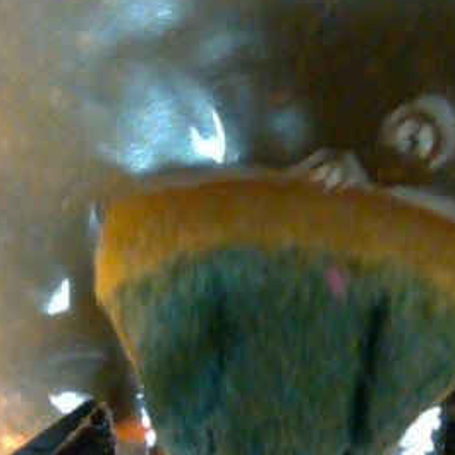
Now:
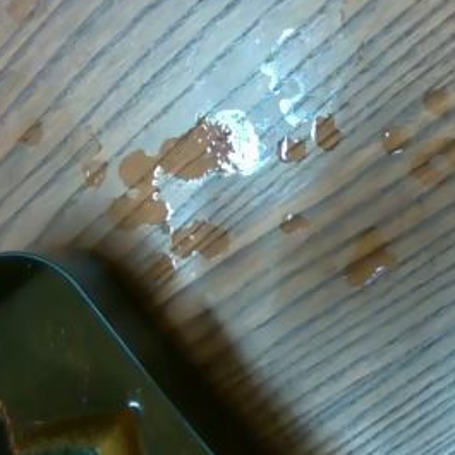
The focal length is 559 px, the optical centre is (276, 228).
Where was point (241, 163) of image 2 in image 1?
out of view
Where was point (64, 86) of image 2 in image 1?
out of view
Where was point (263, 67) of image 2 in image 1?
out of view
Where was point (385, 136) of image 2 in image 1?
out of view
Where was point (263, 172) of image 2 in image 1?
out of view
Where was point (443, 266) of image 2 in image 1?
out of view
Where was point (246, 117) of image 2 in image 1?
out of view
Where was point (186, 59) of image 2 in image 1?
out of view
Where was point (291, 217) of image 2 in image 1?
out of view
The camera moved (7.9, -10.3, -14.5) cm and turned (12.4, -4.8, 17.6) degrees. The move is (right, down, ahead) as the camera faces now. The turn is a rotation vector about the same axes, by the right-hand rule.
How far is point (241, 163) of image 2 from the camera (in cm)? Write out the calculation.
Same point in image 1: out of view, so can't triangulate
Depth ≈ 20.3 cm
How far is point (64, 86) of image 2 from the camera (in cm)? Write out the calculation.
Same point in image 1: out of view, so can't triangulate
Depth ≈ 20.4 cm
